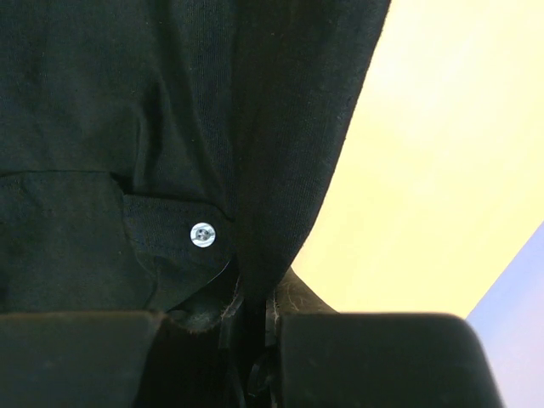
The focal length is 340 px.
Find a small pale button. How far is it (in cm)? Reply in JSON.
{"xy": [202, 235], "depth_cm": 18.4}
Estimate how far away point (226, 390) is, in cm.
6.5
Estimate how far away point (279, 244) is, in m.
0.104
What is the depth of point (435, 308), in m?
0.371
